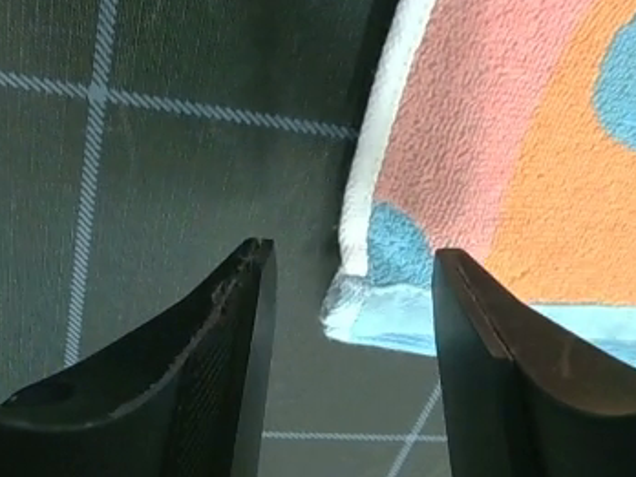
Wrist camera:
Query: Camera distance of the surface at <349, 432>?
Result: 22.6 cm.
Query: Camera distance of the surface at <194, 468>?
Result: 8.3 cm.
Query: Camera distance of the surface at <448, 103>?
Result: 14.3 cm.
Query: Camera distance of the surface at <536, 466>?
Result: 6.5 cm.
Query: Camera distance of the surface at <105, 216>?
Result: 16.1 cm.
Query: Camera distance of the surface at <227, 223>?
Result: 16.6 cm.
